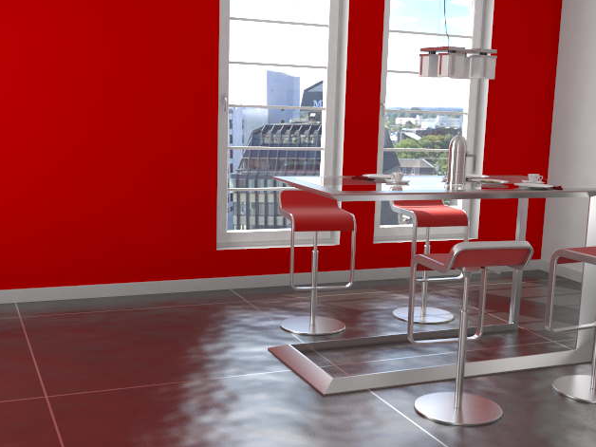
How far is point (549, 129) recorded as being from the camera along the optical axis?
7.22m

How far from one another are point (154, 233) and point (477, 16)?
10.4 feet

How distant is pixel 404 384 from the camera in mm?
4284

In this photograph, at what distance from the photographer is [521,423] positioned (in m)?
3.81

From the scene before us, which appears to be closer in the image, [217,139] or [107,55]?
[107,55]

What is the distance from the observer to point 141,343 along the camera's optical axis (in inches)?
194

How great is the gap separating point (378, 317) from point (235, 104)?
1.91 meters

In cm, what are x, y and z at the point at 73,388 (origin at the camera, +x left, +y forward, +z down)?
(109, 415, 81)

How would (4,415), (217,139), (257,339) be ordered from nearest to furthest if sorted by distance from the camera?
(4,415)
(257,339)
(217,139)

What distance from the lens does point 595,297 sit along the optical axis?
4.70 meters

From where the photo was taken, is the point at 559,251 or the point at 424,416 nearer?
the point at 424,416

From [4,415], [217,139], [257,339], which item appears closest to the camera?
[4,415]

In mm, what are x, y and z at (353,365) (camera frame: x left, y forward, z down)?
(-305, 4588, 782)

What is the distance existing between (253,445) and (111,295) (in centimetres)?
275

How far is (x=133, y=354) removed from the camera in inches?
185

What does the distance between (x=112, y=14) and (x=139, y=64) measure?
357 mm

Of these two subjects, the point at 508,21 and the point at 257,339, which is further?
the point at 508,21

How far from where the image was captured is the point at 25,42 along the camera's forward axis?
18.2 ft

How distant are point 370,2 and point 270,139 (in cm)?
129

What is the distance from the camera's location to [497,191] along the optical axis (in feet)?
14.2

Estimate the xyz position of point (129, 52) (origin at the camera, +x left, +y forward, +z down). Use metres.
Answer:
(1.13, 5.81, -1.15)

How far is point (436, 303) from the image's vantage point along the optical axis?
6054 mm

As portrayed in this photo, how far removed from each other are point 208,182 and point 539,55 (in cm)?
305
